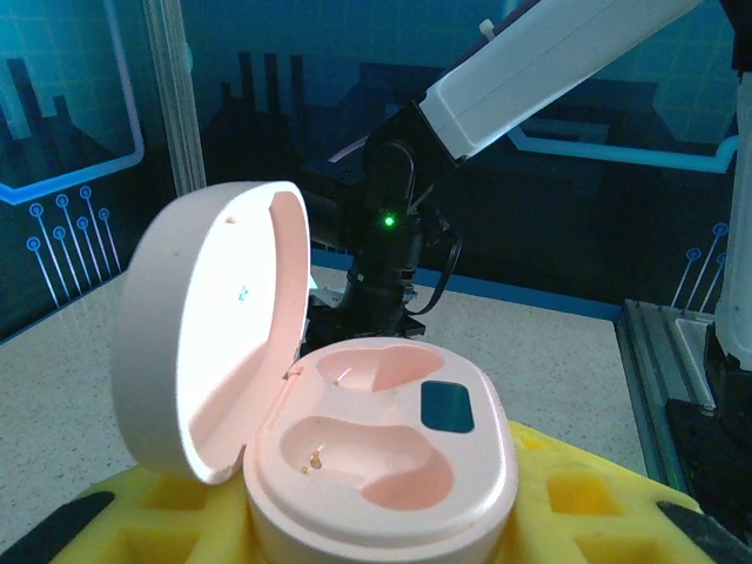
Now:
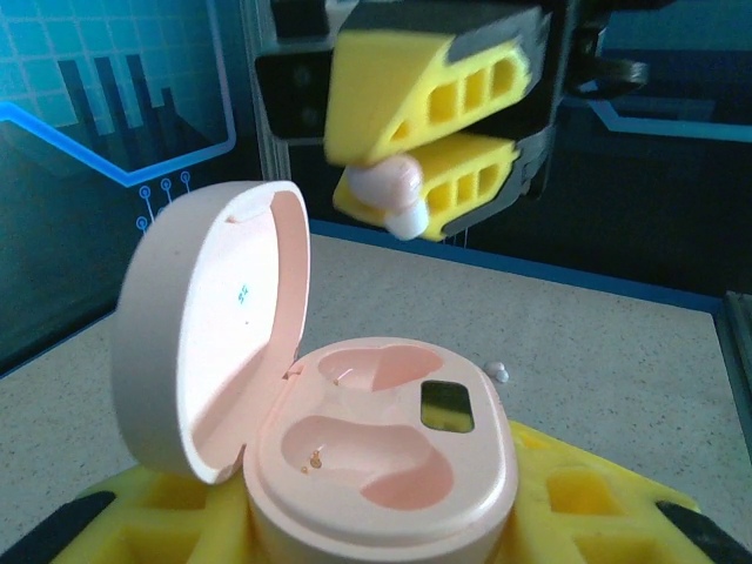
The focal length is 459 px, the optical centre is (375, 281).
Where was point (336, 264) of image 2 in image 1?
hidden
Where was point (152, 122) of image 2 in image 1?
[42, 133]
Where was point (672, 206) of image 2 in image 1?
[577, 221]
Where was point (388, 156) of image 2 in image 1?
moved
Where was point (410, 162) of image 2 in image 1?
moved
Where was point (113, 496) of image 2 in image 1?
on the gripper
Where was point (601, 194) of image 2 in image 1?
[513, 210]
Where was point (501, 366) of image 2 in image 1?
hidden
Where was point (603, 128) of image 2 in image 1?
[512, 147]
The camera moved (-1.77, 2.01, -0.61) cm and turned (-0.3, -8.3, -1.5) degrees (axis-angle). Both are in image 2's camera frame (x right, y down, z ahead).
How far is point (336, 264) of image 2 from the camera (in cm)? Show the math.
In image 1: hidden, so can't triangulate
Depth ≈ 70.3 cm
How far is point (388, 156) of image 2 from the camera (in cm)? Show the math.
In image 1: it moved, so can't triangulate
Depth ≈ 12.0 cm
